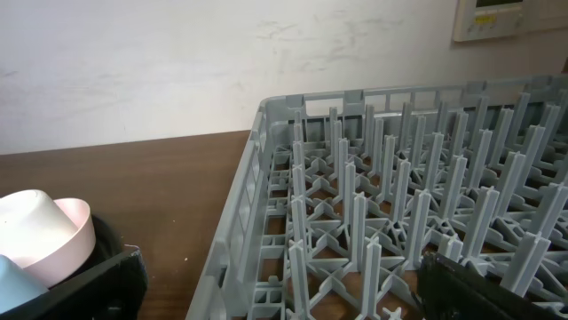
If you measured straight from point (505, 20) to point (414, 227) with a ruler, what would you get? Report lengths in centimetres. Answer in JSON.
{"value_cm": 48.7}
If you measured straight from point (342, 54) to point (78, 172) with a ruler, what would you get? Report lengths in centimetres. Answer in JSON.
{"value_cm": 55.1}
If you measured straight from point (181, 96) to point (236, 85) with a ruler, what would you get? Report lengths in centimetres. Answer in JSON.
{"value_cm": 11.8}
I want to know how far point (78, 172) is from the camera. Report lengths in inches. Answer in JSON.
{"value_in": 21.3}
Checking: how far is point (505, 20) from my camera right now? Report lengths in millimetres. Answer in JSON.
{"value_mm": 512}
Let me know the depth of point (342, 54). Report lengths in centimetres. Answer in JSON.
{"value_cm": 55.2}
